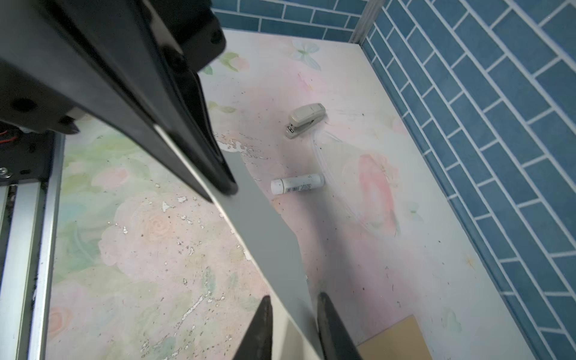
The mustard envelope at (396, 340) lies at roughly 32.6 centimeters from the camera.
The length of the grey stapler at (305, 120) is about 9.7 centimeters.
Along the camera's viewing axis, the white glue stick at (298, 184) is 36.1 centimeters out.
